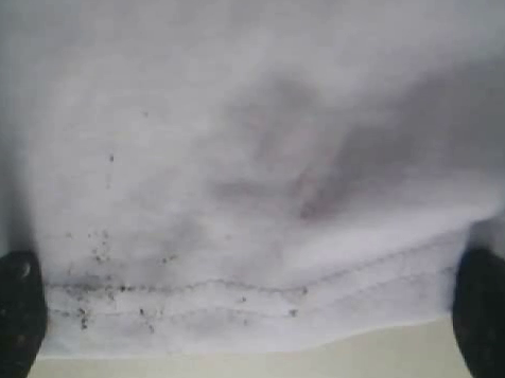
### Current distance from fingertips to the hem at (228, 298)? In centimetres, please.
0.7

